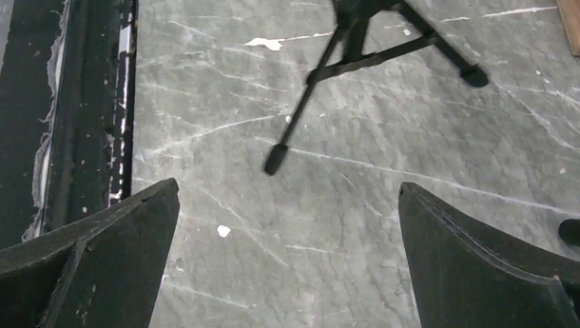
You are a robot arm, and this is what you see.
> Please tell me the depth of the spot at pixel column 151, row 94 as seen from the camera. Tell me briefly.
From the lens, the spot at pixel column 151, row 94 is about 36.9 centimeters away.
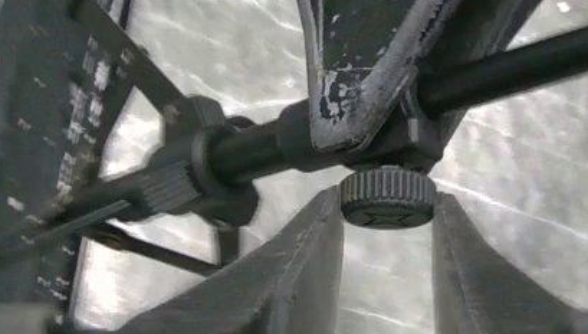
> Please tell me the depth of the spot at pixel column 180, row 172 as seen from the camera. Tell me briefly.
From the lens, the spot at pixel column 180, row 172 is about 17.6 centimeters away.
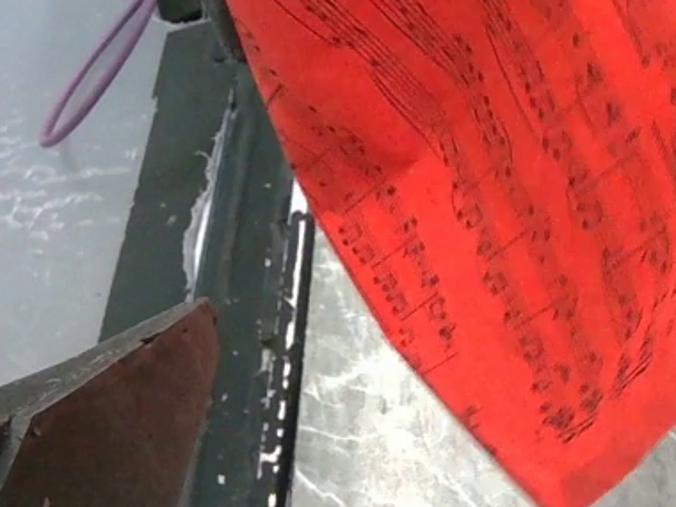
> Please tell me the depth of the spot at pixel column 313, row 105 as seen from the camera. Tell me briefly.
From the lens, the spot at pixel column 313, row 105 is about 23.6 centimeters away.
